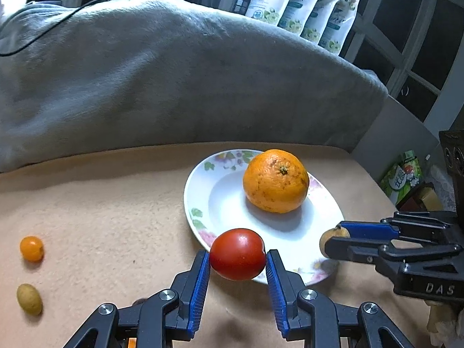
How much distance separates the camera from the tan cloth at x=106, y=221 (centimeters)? 17.2 cm
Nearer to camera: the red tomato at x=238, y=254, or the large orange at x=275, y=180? The red tomato
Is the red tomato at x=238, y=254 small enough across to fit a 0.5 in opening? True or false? False
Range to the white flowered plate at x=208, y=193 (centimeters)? 21.0 cm
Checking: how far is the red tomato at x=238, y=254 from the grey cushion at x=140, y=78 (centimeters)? 18.2 cm
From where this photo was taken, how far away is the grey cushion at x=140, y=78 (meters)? 0.159 m
